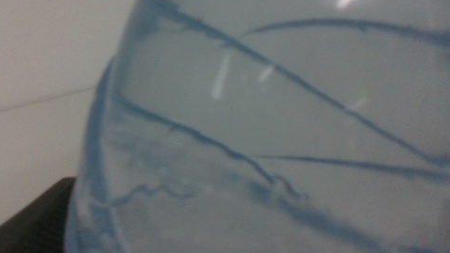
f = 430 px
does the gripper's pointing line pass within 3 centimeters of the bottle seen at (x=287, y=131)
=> no
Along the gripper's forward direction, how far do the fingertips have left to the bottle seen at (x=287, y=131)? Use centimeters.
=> 13.7 centimeters more.
